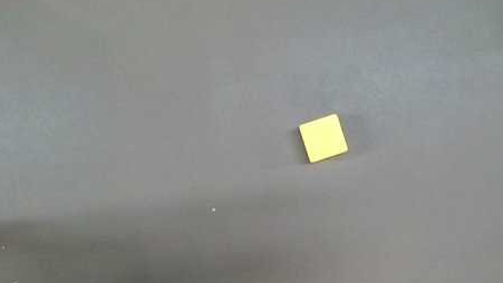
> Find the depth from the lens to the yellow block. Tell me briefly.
The yellow block is at a depth of 0.531 m.
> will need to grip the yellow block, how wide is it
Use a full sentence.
To grasp the yellow block, the gripper must open about 0.048 m.
